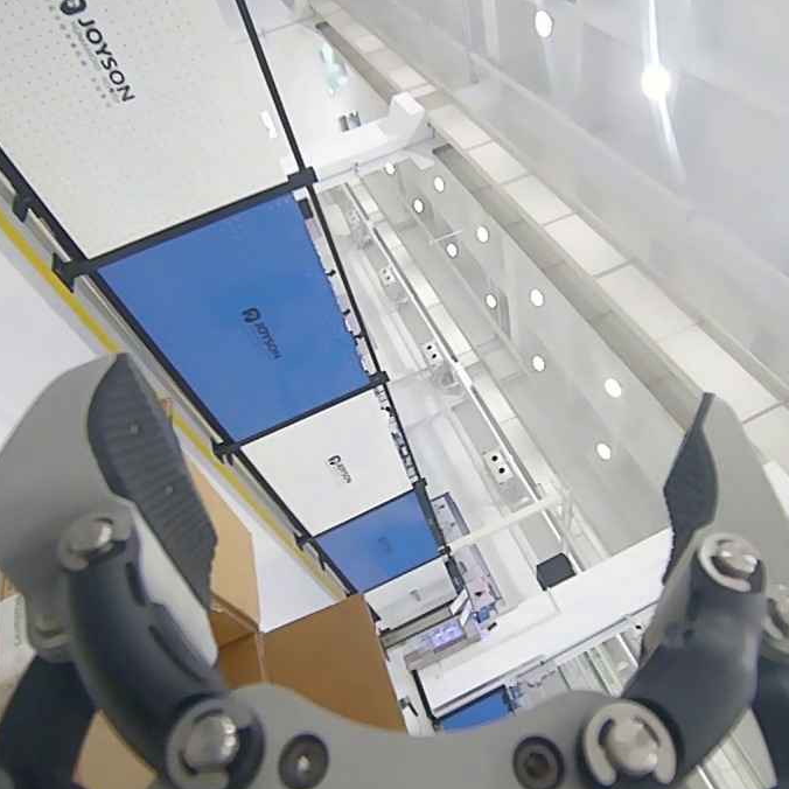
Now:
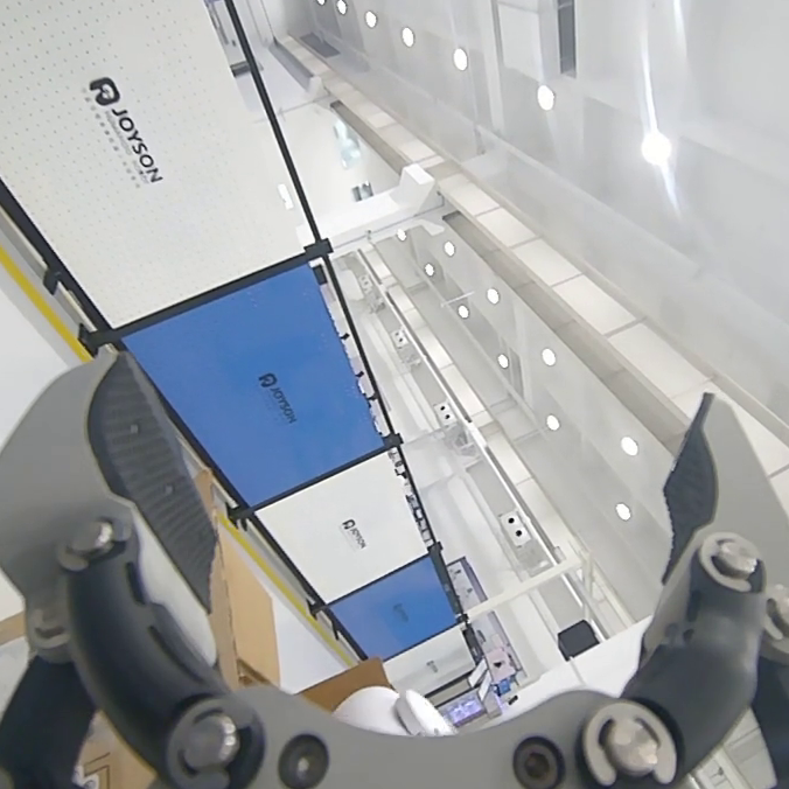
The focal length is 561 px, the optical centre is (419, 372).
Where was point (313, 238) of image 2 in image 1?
[297, 167]
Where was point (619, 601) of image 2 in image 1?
[596, 536]
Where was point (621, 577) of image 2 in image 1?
[599, 513]
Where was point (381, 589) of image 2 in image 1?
[366, 523]
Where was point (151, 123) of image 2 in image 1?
[120, 35]
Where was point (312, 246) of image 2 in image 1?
[295, 175]
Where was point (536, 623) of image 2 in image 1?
[516, 555]
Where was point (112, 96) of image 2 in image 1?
[78, 4]
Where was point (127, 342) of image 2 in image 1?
[104, 273]
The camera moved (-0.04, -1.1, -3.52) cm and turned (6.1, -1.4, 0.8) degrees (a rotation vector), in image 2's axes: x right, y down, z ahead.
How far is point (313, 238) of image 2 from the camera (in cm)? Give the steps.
Same point in image 1: (297, 167)
Lens distortion: small
Corrected for the turn = (297, 167) rotated by (-6.1, 1.4, -0.8) degrees = (313, 235)
Shift in y = 235 − 238 = -3 px, too small to triangulate
Depth by eye ≈ 258.6 cm
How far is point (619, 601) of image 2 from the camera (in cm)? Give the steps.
Same point in image 1: (596, 536)
Lens distortion: small
Corrected for the turn = (596, 536) rotated by (-6.1, 1.4, -0.8) degrees = (621, 602)
Shift in x = 621 − 619 = 2 px, too small to triangulate
Depth by eye ≈ 583.3 cm
